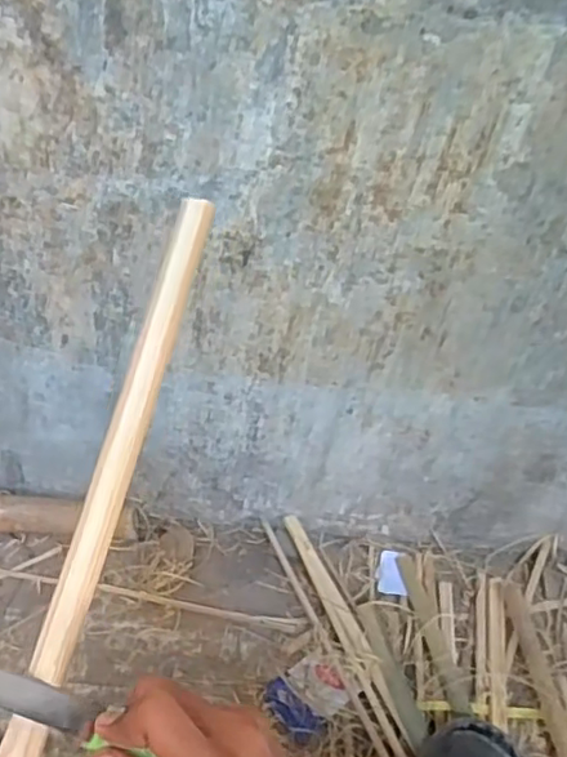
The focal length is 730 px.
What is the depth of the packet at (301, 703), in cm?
104.0
